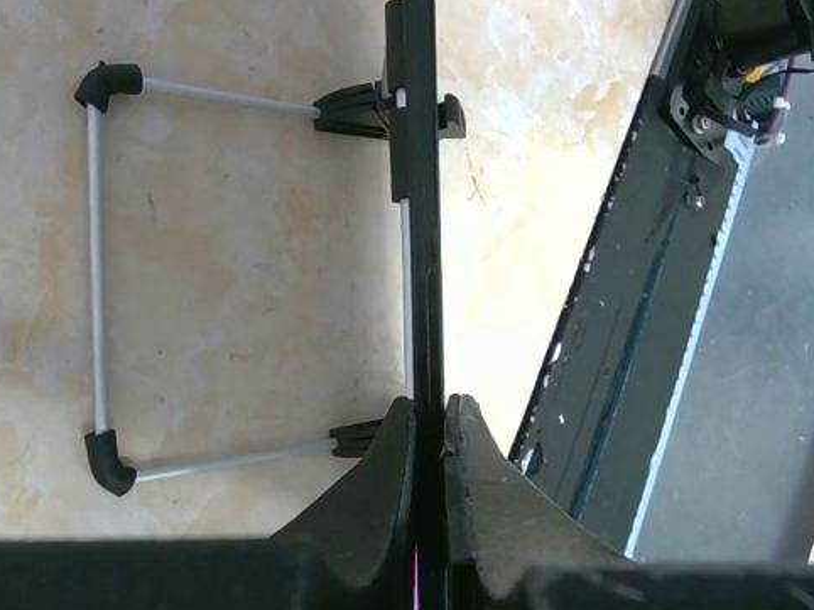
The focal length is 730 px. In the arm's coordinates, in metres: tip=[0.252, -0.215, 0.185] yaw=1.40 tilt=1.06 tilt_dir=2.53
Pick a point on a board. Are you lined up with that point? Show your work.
Board: pixel (417, 168)
Where the gripper would land if lowered straight down: (171, 382)
Gap right in the image ≈ -0.014 m (measured in the arm's xy plane; from this camera angle, the point appears right of the landing spot)
Gap up in the image ≈ 0.045 m
Image right, in the arm's axes = (cos(yaw), sin(yaw)) = (cos(1.40), sin(1.40)) = (0.170, 0.985)
Image up, in the arm's axes = (-sin(yaw), cos(yaw)) = (-0.985, 0.170)
Move = gap right × image right + gap up × image up = -0.014 × (0.170, 0.985) + 0.045 × (-0.985, 0.170) = (-0.047, -0.006) m
New position = tip + move = (0.252, -0.215) + (-0.047, -0.006) = (0.205, -0.221) m
Length of the move = √((-0.047)² + (-0.006)²) = 0.047 m
Lined up (within 0.02 m)? 0.047 ≥ 0.02, so no
